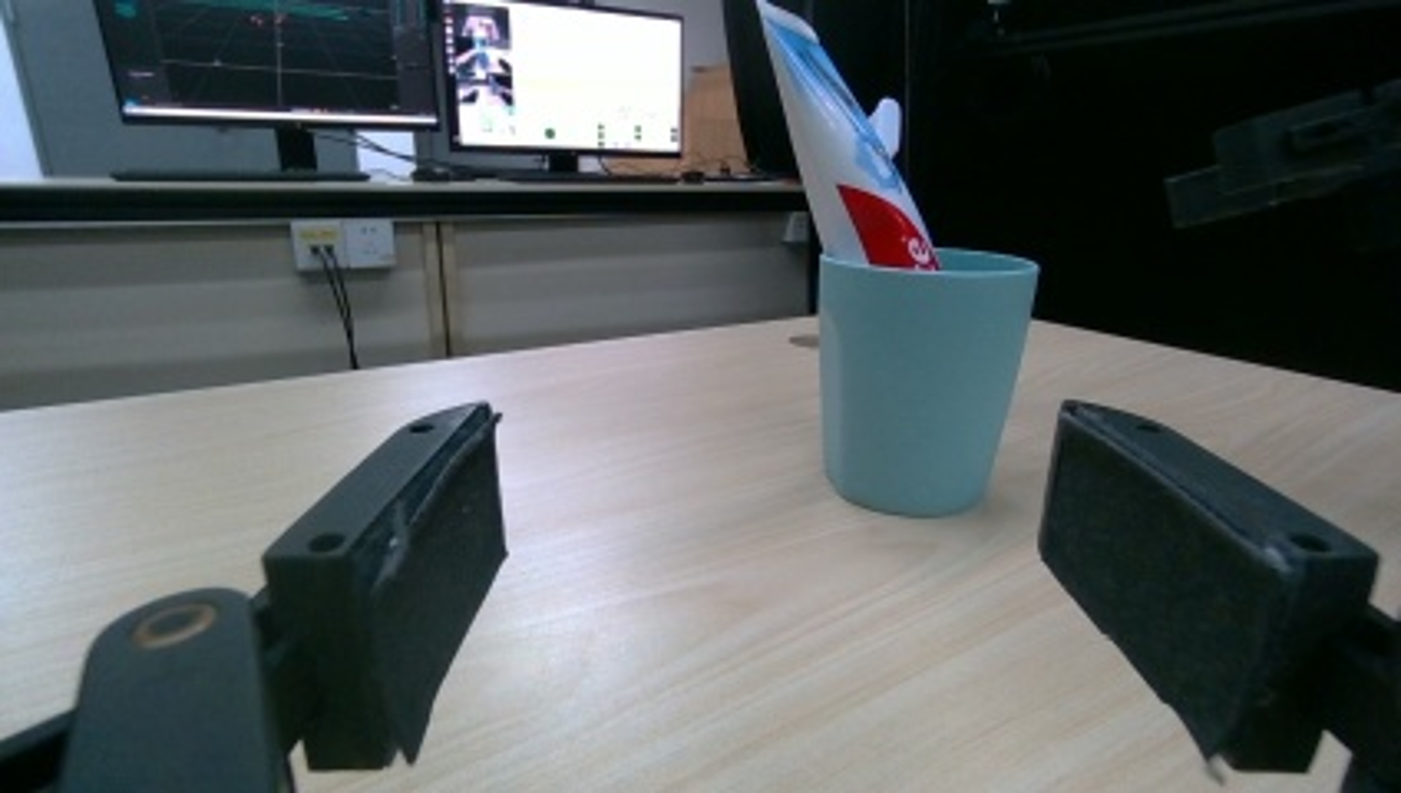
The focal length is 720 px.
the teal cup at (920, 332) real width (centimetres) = 7.6
